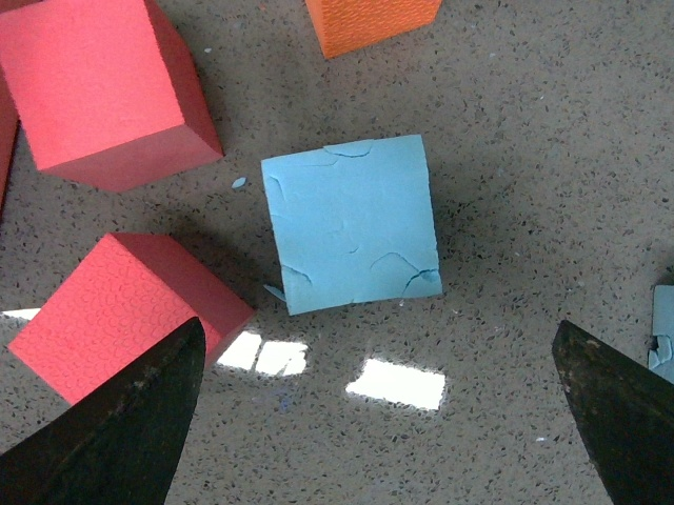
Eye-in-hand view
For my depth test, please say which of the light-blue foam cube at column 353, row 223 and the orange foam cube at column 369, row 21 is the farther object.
orange foam cube

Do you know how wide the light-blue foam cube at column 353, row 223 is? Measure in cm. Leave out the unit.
5.9

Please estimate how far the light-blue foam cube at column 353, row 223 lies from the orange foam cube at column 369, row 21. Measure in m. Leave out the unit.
0.104

